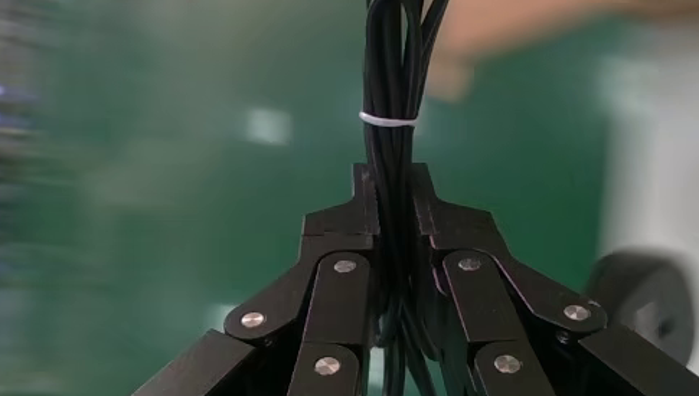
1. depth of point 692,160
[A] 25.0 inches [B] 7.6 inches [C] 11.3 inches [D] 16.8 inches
D
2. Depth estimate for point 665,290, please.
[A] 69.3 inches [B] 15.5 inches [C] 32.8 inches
B
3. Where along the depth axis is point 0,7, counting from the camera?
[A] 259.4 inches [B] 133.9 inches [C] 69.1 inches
B
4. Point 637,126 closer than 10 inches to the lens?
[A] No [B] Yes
A
